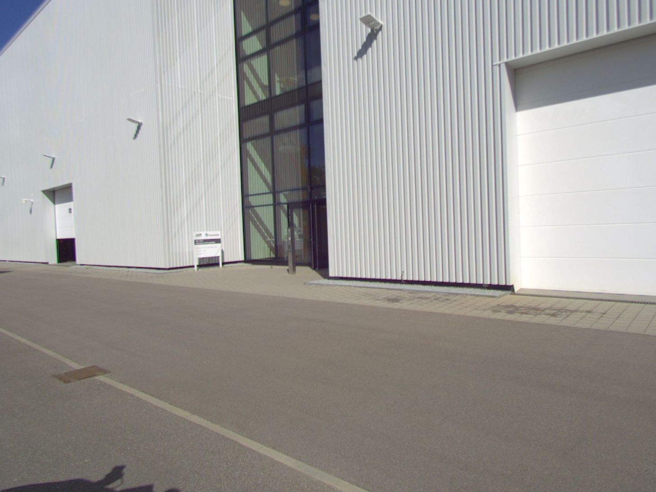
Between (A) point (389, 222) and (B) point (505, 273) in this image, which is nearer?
(B) point (505, 273)

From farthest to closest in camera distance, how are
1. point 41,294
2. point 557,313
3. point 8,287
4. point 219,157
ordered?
point 219,157 → point 8,287 → point 41,294 → point 557,313

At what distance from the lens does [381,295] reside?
31.5 feet

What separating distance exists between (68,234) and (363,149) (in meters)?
21.8

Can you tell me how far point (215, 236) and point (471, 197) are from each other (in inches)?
463

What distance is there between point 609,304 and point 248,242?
50.4 ft

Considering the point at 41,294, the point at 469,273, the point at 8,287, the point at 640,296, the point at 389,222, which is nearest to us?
the point at 640,296

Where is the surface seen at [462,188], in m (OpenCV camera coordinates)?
(2.80, -1.15, 9.38)

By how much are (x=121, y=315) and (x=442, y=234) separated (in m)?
6.84

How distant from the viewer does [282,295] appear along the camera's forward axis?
10527 millimetres

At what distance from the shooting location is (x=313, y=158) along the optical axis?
17.2 meters

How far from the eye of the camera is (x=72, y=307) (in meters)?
10.7

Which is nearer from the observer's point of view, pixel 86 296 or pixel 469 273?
pixel 469 273

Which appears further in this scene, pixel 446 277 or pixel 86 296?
pixel 86 296

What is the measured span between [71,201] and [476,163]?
2393 cm

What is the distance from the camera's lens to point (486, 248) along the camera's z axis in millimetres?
9081

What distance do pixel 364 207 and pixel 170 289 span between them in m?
6.10

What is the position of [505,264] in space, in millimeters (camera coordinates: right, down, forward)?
(3468, 359, 8889)

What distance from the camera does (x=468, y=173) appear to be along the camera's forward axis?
925cm

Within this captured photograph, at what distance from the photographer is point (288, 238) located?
1810cm

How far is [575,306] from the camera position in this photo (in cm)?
760

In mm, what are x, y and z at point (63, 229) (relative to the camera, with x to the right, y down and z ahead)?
(-15778, -963, 26452)

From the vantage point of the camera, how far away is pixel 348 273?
37.5 feet
